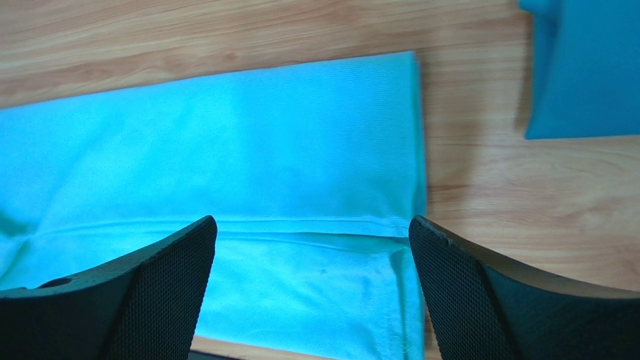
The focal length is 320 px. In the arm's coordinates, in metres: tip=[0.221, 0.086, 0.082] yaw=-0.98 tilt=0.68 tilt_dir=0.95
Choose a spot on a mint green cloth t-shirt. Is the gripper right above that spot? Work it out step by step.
Mint green cloth t-shirt: at (225, 142)
Spot straight below the gripper: (346, 178)
Error right in the picture ≈ -0.091 m
Error up in the picture ≈ 0.022 m
Picture right, in the arm's axes = (cos(yaw), sin(yaw)) = (cos(-0.98), sin(-0.98)) = (0.557, -0.830)
Picture up, in the arm's axes = (-sin(yaw), cos(yaw)) = (0.830, 0.557)
Move = error right × picture right + error up × picture up = -0.091 × (0.557, -0.830) + 0.022 × (0.830, 0.557) = (-0.032, 0.088) m
Goal = tip + move = (0.221, 0.086) + (-0.032, 0.088) = (0.189, 0.174) m
Distance to move = √((-0.032)² + 0.088²) = 0.094 m
Lined up (within 0.02 m)? 0.094 ≥ 0.02, so no
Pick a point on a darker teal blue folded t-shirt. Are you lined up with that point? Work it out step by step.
Darker teal blue folded t-shirt: at (586, 67)
Spot straight below the gripper: (346, 178)
Error right in the picture ≈ 0.110 m
Error up in the picture ≈ 0.065 m
Picture right, in the arm's axes = (cos(yaw), sin(yaw)) = (cos(-0.98), sin(-0.98)) = (0.557, -0.830)
Picture up, in the arm's axes = (-sin(yaw), cos(yaw)) = (0.830, 0.557)
Move = error right × picture right + error up × picture up = 0.110 × (0.557, -0.830) + 0.065 × (0.830, 0.557) = (0.115, -0.055) m
Goal = tip + move = (0.221, 0.086) + (0.115, -0.055) = (0.336, 0.031) m
Distance to move = √(0.115² + (-0.055)²) = 0.127 m
Lined up (within 0.02 m)? 0.127 ≥ 0.02, so no
